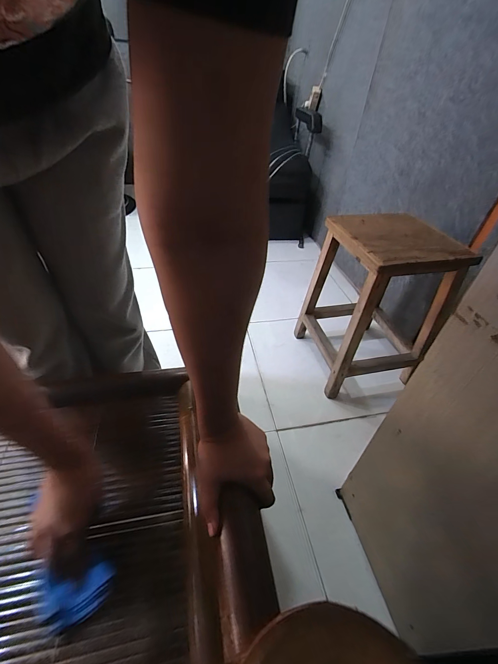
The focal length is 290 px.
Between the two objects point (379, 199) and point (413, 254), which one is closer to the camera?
point (413, 254)

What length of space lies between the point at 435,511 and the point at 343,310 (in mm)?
779

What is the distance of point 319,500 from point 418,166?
3.478 ft

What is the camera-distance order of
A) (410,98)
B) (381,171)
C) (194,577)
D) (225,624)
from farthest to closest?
(381,171)
(410,98)
(194,577)
(225,624)

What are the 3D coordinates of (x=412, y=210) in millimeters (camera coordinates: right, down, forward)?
(548, -408, 989)

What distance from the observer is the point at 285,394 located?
1.115 metres

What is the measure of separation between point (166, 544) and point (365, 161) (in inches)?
56.65

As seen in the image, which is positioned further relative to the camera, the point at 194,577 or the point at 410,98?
the point at 410,98

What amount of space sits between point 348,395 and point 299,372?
0.200 metres

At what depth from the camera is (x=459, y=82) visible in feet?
2.538

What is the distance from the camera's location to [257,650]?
87 millimetres

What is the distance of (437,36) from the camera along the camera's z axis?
81.9cm

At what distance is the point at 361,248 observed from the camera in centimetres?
72.3

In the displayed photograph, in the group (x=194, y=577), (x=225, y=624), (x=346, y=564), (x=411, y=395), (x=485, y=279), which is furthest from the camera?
(x=346, y=564)

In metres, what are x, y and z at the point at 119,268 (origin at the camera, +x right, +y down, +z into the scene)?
(-0.238, -0.117, 0.541)

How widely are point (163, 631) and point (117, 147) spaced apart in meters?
0.630

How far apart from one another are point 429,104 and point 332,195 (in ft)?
1.908

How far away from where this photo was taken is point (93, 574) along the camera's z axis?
0.347 metres

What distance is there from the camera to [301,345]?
1172mm

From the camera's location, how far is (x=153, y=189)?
190 millimetres

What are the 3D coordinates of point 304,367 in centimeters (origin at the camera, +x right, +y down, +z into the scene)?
(21.1, 13.4, 111.8)

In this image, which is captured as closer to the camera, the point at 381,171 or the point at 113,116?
the point at 113,116

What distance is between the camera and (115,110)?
408 millimetres
